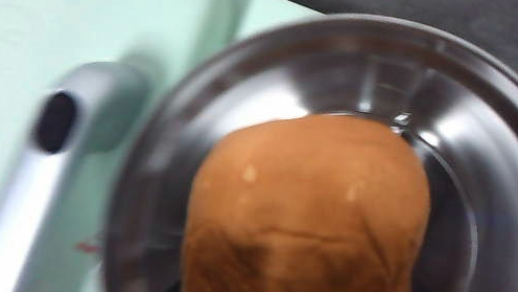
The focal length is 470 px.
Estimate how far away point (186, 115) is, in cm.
15.2
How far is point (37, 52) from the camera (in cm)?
20.5
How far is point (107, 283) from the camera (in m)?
0.147
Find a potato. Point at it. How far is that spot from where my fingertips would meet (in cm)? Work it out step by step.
Where the fingertips would meet: at (292, 277), depth ≈ 12.3 cm
Potato: at (306, 260), depth ≈ 7.5 cm
Ahead = object depth - fingertip depth = 7.5 - 12.3 = -4.8 cm
Right of the fingertips ≈ 0.2 cm
Down from the fingertips ≈ -1.4 cm
Straight-line distance = sqrt(ahead^2 + right^2 + down^2) = sqrt((-4.8)^2 + 0.2^2 + (-1.4)^2) = 5.0 cm
